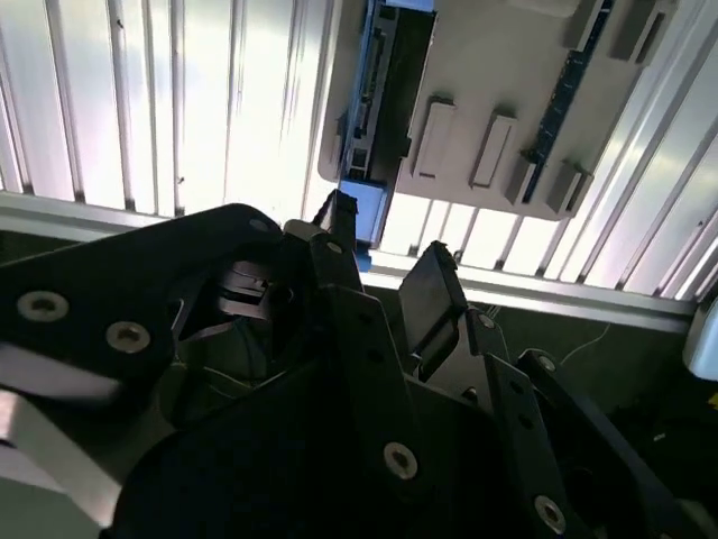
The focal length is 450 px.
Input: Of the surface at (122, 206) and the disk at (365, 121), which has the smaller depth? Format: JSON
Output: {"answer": "disk at (365, 121)"}
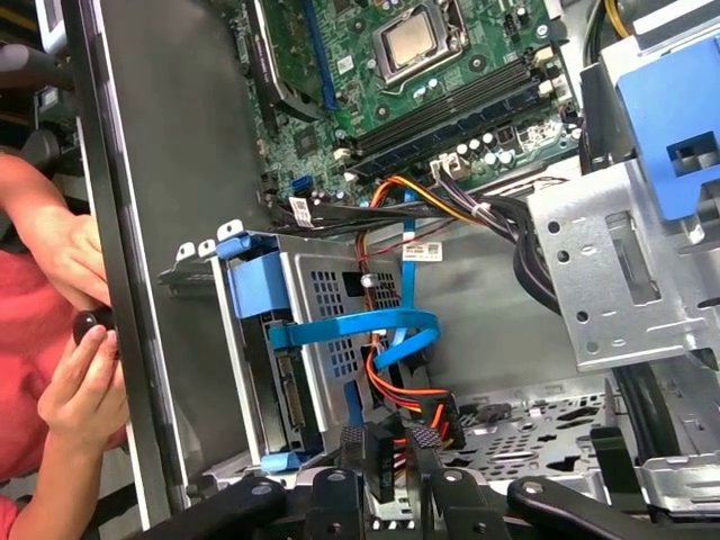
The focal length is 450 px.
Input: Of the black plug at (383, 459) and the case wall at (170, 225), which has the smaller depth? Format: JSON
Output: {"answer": "black plug"}
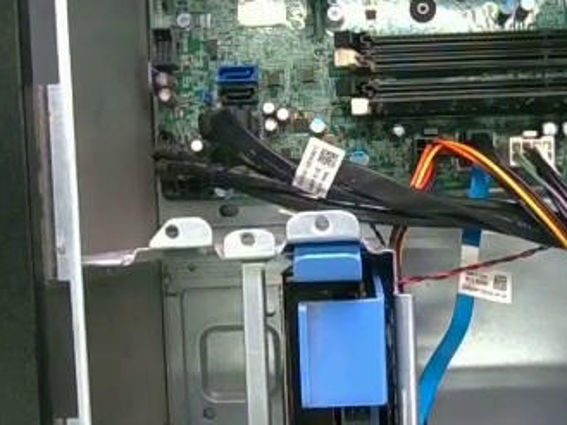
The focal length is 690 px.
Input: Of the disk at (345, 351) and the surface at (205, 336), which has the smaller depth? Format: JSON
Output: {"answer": "disk at (345, 351)"}
